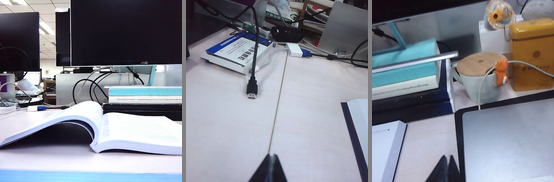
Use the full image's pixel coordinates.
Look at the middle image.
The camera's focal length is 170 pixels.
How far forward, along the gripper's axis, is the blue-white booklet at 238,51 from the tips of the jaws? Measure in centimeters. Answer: Looks like 32.8 centimeters.
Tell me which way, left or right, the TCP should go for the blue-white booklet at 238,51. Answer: left
